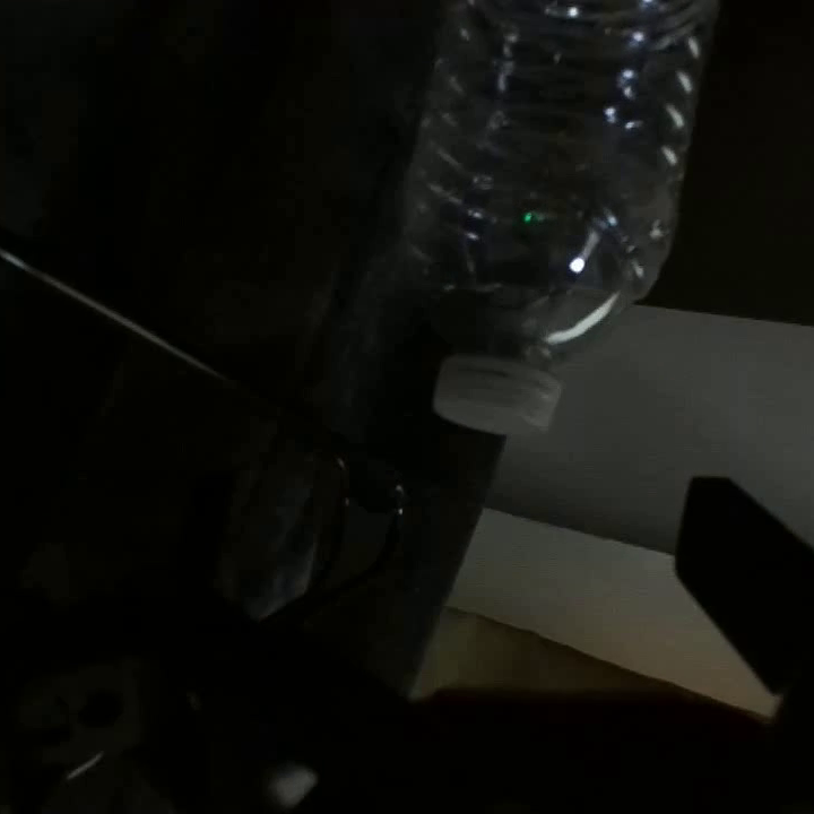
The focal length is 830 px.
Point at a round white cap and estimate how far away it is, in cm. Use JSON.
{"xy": [499, 393], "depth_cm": 17.9}
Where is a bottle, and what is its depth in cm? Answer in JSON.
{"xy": [544, 176], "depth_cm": 17.9}
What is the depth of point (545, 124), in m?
0.18
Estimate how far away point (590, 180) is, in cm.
17.6
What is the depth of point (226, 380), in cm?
20.5
